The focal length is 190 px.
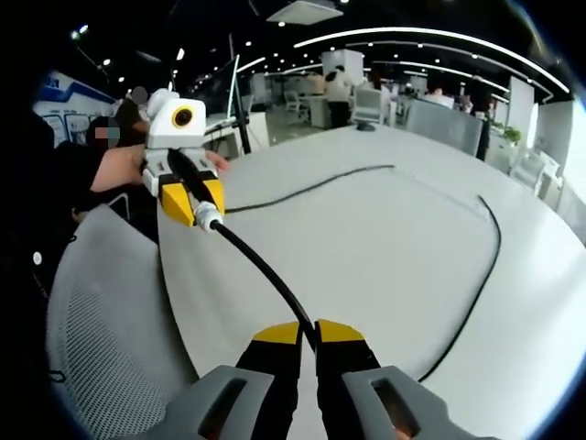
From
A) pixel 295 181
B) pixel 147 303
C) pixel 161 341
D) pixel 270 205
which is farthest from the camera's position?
pixel 295 181

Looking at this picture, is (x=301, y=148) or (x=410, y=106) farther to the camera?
(x=410, y=106)

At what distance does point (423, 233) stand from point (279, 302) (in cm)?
26.0

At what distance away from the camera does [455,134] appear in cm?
68.4

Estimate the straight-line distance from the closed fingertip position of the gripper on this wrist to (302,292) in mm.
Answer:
110

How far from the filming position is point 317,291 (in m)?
0.233

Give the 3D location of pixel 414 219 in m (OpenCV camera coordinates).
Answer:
(0.211, -0.015, 0.318)

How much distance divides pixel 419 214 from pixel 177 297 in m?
0.447

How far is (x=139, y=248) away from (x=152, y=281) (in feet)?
0.267

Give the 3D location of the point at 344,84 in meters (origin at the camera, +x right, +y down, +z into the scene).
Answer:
(0.768, -2.513, 2.680)

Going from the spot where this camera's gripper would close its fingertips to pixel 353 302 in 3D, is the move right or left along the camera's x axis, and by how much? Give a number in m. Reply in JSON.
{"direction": "right", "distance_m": 0.059}

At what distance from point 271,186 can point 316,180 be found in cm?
10.8

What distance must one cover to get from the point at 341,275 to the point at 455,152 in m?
0.880

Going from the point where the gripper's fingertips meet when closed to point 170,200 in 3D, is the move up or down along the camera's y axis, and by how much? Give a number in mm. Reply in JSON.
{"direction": "up", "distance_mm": 86}

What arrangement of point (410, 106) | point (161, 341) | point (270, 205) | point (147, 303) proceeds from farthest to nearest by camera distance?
point (410, 106)
point (270, 205)
point (147, 303)
point (161, 341)

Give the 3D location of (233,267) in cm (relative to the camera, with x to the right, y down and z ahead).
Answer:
(-10.2, 6.0, 27.4)

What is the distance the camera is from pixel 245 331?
0.646 feet

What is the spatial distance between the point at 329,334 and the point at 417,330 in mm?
161

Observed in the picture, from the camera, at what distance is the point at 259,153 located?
25.89 inches

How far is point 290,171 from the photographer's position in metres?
0.506

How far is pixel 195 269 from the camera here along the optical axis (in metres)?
0.274

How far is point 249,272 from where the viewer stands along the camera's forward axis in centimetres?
26.4

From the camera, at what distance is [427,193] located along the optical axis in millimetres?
381

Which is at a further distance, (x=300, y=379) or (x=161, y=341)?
(x=161, y=341)

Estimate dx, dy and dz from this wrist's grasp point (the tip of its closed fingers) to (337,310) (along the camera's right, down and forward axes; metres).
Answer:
(0.039, 0.035, 0.085)

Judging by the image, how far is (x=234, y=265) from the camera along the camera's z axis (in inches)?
10.87
